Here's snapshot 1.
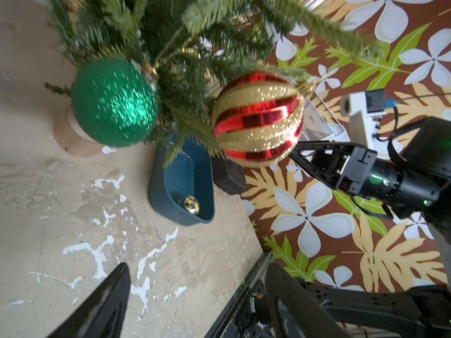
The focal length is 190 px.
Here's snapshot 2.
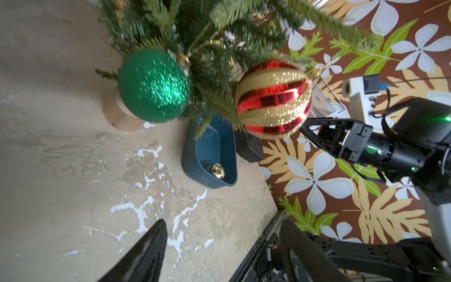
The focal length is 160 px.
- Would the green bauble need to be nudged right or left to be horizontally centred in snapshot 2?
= right
